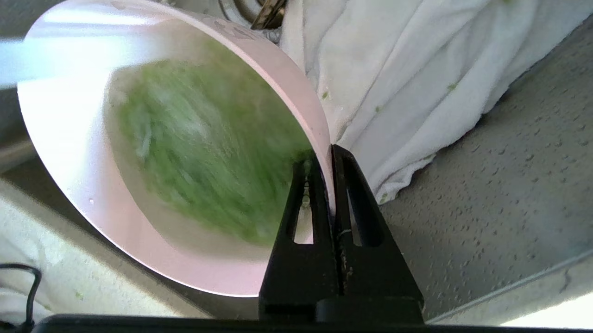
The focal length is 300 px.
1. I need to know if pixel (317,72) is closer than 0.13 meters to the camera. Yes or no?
No.
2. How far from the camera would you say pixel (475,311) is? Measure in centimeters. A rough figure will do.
20 centimeters.
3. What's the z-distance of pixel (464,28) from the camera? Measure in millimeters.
274 millimeters.
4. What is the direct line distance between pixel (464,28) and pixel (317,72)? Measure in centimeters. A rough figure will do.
15 centimeters.
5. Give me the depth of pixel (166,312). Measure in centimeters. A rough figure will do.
31 centimeters.
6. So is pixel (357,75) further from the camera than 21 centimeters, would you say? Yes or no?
Yes.
